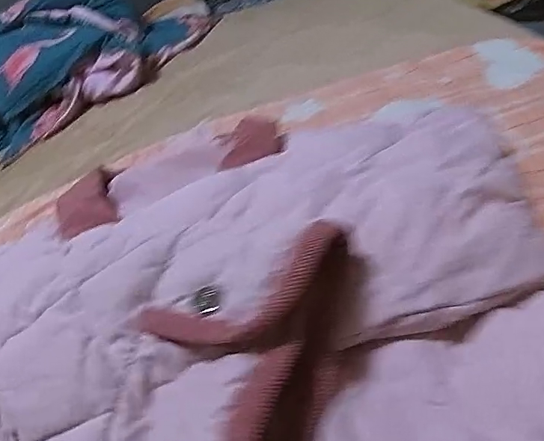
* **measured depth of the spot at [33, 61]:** 1049 mm
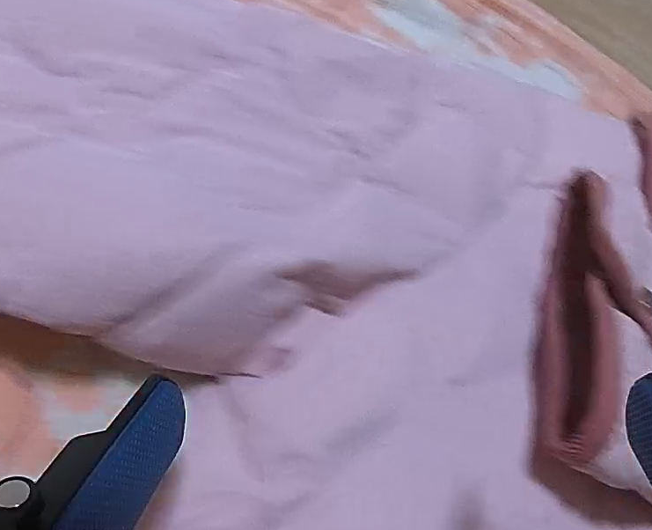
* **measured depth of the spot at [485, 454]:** 181 mm
